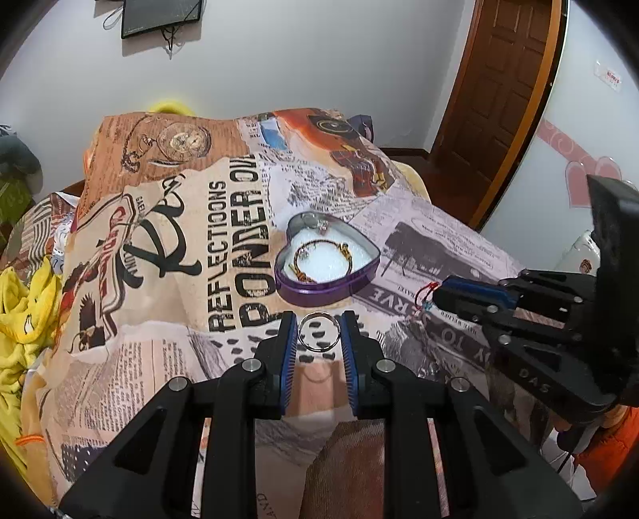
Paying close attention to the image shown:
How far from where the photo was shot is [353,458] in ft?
0.408

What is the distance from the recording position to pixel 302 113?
2.188ft

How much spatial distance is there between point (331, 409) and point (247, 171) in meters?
0.318

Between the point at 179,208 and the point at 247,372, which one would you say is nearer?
the point at 247,372

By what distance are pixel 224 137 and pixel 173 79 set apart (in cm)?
87.1

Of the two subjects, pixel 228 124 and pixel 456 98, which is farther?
pixel 456 98

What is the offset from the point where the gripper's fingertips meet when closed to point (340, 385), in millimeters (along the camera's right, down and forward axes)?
(16, 64, 40)

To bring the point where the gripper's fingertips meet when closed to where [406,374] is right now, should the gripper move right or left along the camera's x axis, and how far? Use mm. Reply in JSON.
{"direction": "right", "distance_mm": 30}

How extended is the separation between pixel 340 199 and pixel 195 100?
3.898 ft

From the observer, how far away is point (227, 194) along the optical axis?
0.299 meters

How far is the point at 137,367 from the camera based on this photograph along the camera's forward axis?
12.2 cm

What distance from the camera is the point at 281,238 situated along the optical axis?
10.49 inches

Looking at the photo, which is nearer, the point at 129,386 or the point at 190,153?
the point at 129,386

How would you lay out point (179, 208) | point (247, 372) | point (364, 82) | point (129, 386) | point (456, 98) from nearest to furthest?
point (247, 372)
point (129, 386)
point (179, 208)
point (364, 82)
point (456, 98)

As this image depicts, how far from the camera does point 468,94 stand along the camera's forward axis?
54.13 inches

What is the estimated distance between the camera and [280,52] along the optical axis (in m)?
0.976

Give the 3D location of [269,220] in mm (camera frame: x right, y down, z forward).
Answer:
(-59, -43, 281)

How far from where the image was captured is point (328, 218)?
26.8 cm

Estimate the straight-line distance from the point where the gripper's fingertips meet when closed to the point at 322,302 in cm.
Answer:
9.1

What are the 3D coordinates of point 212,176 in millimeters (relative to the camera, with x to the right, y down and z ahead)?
(-151, -114, 307)

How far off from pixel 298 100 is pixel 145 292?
1.454 meters

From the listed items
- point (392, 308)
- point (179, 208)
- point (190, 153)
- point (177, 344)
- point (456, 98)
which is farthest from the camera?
point (456, 98)

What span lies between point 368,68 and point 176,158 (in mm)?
1456

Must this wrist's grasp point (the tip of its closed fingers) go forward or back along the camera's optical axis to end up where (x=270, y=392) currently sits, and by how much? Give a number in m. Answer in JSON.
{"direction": "back", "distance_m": 0.061}

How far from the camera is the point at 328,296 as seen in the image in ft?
0.721

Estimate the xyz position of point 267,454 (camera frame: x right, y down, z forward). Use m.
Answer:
(-0.031, 0.117, 0.108)

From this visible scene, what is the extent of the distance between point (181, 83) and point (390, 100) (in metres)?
1.415
